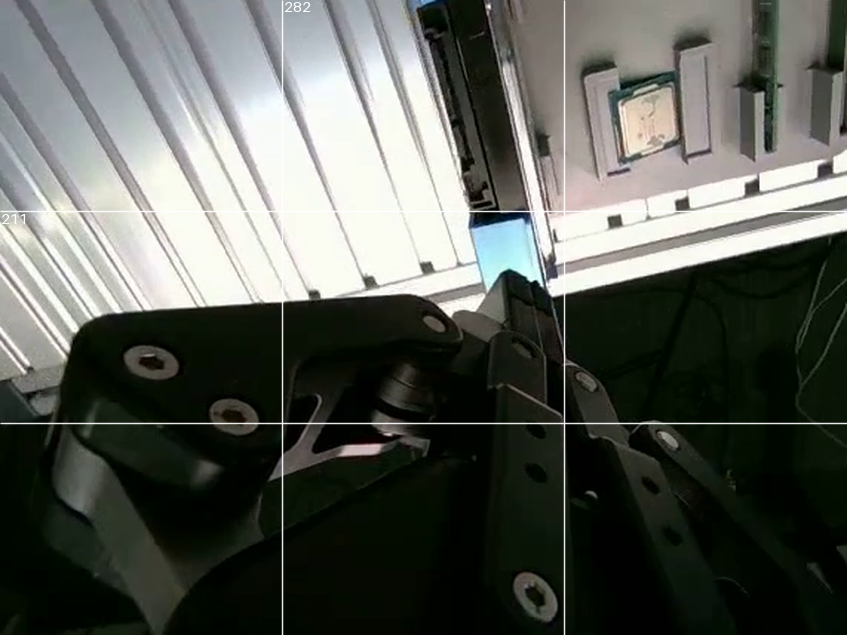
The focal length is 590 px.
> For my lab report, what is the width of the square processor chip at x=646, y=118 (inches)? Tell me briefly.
About 1.4 inches across.
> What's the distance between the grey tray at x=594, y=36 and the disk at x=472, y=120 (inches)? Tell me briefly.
They're about 6.1 inches apart.
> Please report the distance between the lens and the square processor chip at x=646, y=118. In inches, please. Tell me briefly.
It's roughly 12.0 inches from the lens.
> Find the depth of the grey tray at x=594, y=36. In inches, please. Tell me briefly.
About 11.5 inches from the camera.
